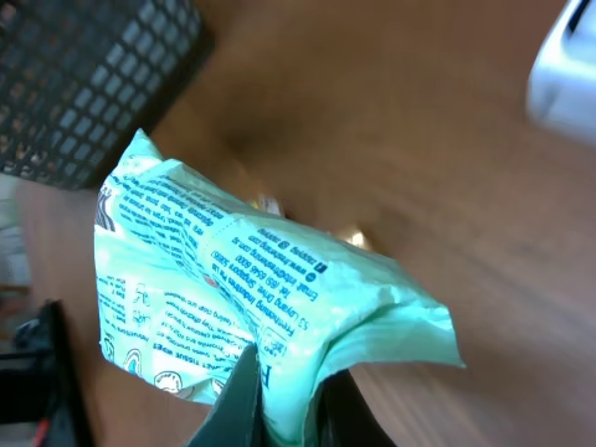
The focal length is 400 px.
closer one? pixel (x=347, y=61) / pixel (x=539, y=219) -> pixel (x=539, y=219)
Please tell me the depth of pixel (x=47, y=231) as seen from the camera. Measure in centimetres. -> 71.6 centimetres
what depth is pixel (x=176, y=352) at
Measure in centimetres. -> 10.7 centimetres
Between pixel (x=291, y=72) and pixel (x=447, y=176), what's closest to the camera? -> pixel (x=447, y=176)
What is the distance between pixel (x=347, y=61) and pixel (x=447, y=176), measured point to point (centimetres)? -> 19.8 centimetres
Tell me the distance from the viewpoint to pixel (x=497, y=263). Measure in centimetres. -> 31.6 centimetres
Taking depth into account, what's the distance between pixel (x=497, y=263) and pixel (x=47, y=231) (centimetres)? -> 72.8 centimetres
Find the distance between pixel (x=539, y=219) and pixel (x=176, y=352). Measure in centimetres. -> 30.2 centimetres
